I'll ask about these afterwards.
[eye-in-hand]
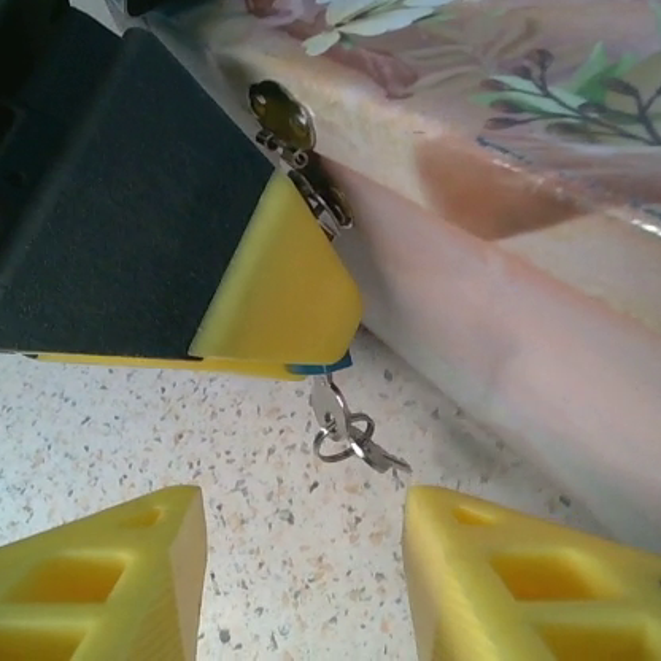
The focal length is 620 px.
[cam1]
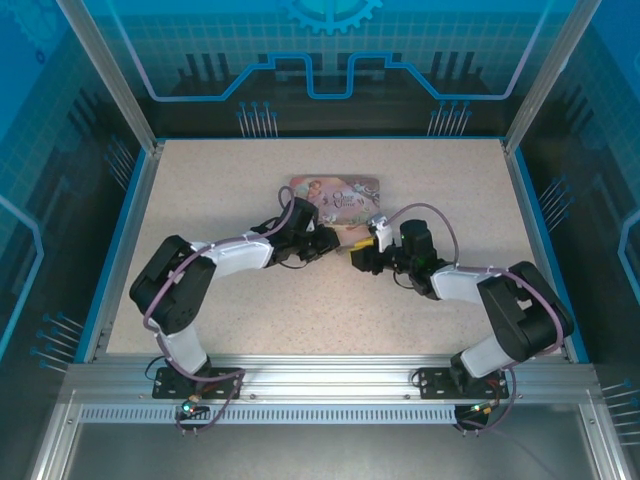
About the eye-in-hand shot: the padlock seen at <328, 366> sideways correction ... right: 0.5cm
